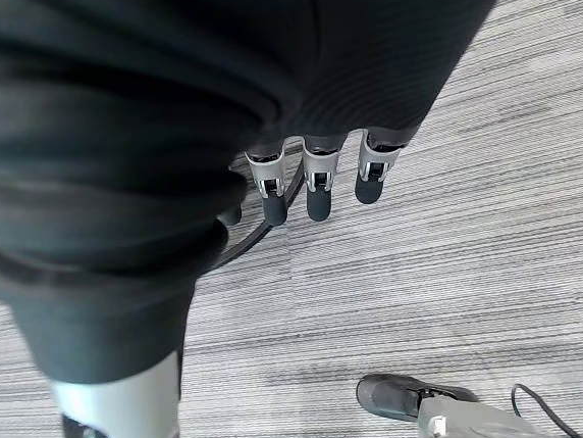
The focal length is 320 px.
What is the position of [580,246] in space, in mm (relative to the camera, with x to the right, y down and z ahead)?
(479, 46, 538)

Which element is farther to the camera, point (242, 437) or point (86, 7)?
point (242, 437)

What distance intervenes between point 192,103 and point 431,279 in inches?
23.73

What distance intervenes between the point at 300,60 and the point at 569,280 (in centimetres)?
67.1

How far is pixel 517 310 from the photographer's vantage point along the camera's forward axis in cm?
54.8

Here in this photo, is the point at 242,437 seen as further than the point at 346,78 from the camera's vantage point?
Yes

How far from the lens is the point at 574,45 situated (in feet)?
1.97

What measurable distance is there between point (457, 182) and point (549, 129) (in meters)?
0.18

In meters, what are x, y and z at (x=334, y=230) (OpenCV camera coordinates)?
(0.083, 0.022, 0.618)

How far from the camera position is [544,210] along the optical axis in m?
0.56

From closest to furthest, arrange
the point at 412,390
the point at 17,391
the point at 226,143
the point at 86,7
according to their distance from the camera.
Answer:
the point at 86,7
the point at 226,143
the point at 412,390
the point at 17,391

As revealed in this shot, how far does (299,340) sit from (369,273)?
18.7 centimetres

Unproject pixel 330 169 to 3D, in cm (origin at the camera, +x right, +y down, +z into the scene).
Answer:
(2.3, -2.8, 18.6)

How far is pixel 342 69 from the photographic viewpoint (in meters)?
0.07

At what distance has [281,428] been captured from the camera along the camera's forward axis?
0.59 metres

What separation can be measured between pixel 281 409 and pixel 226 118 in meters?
0.66

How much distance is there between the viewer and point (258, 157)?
0.484 ft

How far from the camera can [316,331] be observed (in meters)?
0.61

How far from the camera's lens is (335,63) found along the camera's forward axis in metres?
0.07

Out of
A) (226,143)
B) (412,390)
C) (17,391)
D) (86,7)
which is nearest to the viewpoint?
(86,7)

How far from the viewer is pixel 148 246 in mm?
50

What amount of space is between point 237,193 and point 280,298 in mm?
582

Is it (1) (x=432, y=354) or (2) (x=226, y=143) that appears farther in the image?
(1) (x=432, y=354)
